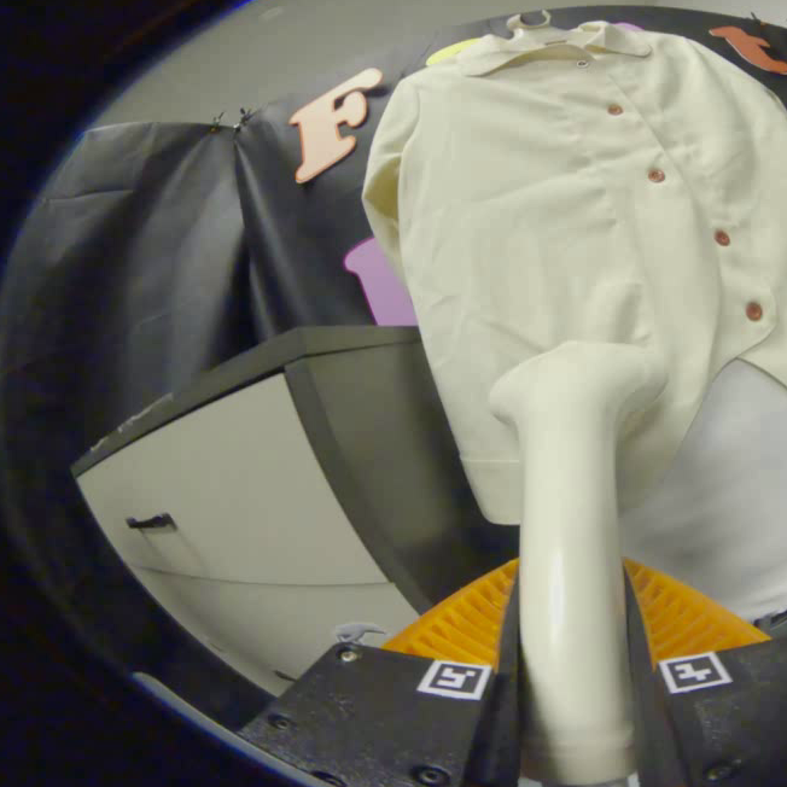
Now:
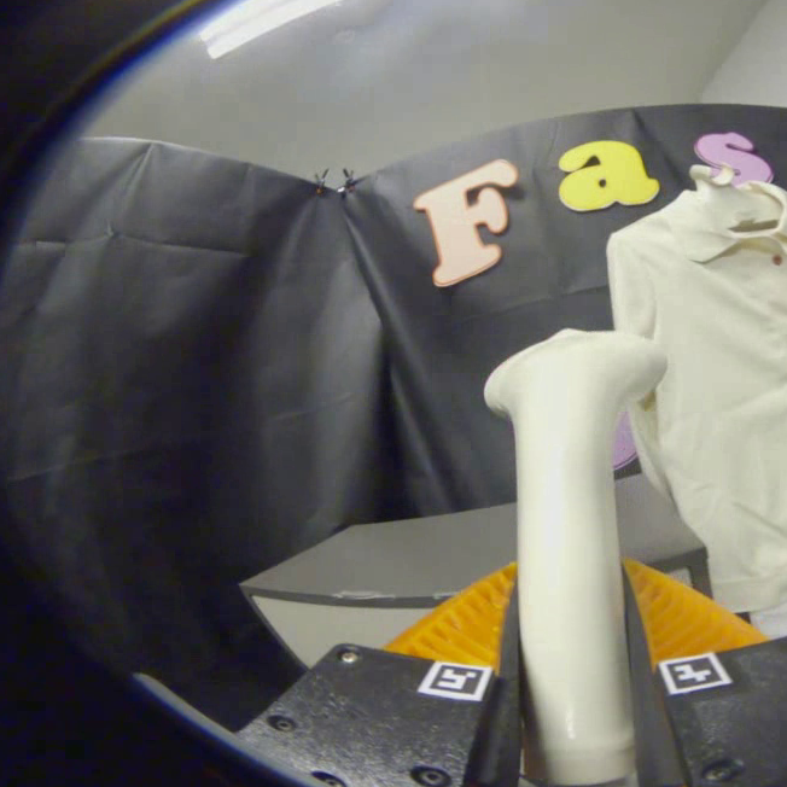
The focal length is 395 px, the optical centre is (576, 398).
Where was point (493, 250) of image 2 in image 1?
[348, 141]
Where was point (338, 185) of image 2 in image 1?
[233, 122]
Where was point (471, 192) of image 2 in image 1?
[339, 99]
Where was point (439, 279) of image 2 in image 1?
[300, 176]
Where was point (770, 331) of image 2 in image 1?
[561, 119]
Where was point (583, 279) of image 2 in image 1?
hidden
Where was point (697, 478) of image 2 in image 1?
[436, 293]
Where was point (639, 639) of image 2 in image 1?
on the gripper
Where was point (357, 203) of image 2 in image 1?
[248, 133]
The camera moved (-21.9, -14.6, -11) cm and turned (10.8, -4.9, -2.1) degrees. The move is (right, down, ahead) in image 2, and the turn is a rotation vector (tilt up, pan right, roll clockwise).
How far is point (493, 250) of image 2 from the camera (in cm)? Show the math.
In image 1: (348, 141)
Lens distortion: too large to triangulate
Estimated depth ≈ 81.0 cm
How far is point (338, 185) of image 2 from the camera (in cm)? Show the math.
In image 1: (233, 122)
Lens distortion: too large to triangulate
Estimated depth ≈ 83.3 cm
